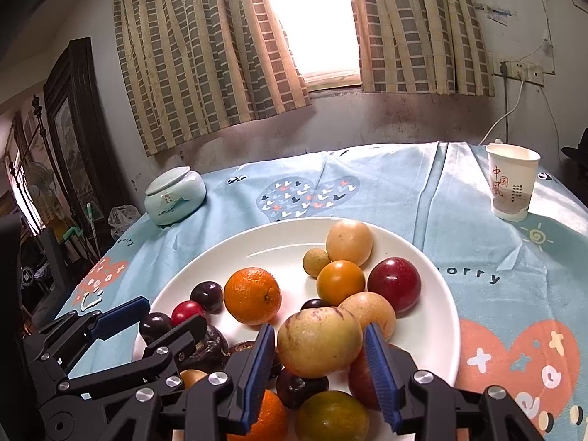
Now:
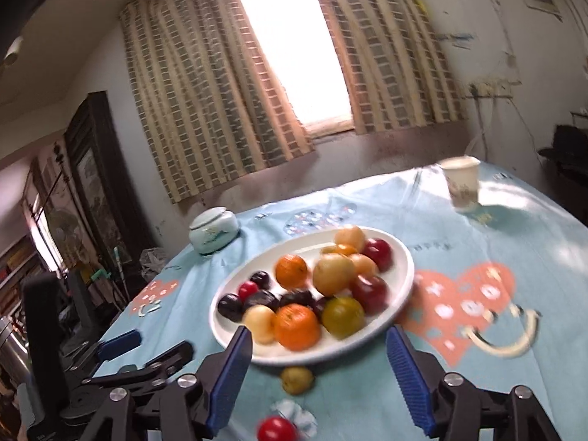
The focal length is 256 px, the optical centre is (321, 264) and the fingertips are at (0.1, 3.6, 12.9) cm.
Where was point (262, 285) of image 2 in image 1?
[209, 305]
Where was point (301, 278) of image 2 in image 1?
[266, 311]
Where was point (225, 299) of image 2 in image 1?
[150, 321]
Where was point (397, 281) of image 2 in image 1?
[428, 343]
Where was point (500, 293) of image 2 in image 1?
[561, 380]
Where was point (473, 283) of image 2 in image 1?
[530, 358]
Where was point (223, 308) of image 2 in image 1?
[147, 332]
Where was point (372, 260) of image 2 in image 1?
[388, 301]
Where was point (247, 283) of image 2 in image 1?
[186, 303]
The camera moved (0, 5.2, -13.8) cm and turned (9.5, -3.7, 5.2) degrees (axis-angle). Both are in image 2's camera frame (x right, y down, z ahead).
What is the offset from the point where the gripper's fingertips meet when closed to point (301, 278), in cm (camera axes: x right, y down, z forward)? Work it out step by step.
In image 1: (266, 311)
Lens distortion: small
With the camera's turn undone = (266, 311) rotated by (-9.5, 3.7, -5.2) degrees = (288, 360)
Parallax in y = 360 - 278 = 82 px
Pixels from centre = 360 - 264 = 96 px
Depth = (focal length × move down - pixels from centre × move ahead) / parallax = (256 × 5.2 - 96 × (-13.8)) / 82 = (1331.2 - (-1324.8)) / 82 = 2656 / 82 = 32.4 cm
Right of the camera = (x - centre x) × depth / focal length = (301 - 321) × 32.4 / 256 = -2.5 cm
Down from the camera = (y - centre y) × depth / focal length = (278 - 264) × 32.4 / 256 = 1.8 cm
From the fingertips = (right, down, depth) - fingertips = (-2.5, 1.8, 32.4) - (0.1, 3.6, 12.9) = (-2.6, -1.8, 19.5) cm
Between the fingers? no
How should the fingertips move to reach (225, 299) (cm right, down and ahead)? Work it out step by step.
In image 1: (150, 321)
Lens distortion: too large to triangulate
Depth by eye ≈ 30.5 cm
Right of the camera ≈ -12.0 cm
Down from the camera ≈ 4.3 cm
From the fingertips = (right, down, depth) - fingertips = (-12.0, 4.3, 30.5) - (0.1, 3.6, 12.9) = (-12.1, 0.7, 17.6) cm
Between the fingers? no
